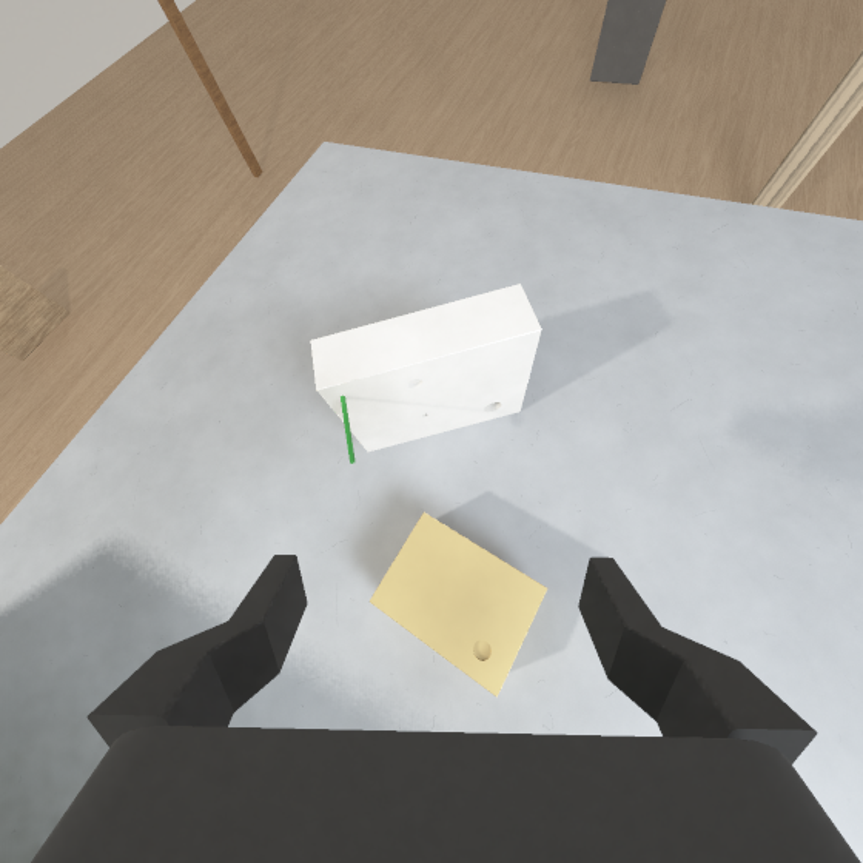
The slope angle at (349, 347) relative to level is 0 deg.
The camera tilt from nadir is 24 deg.
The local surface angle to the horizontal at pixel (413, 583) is 0 deg.
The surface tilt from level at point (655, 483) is 0 deg.
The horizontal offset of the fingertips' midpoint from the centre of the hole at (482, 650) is 5 cm.
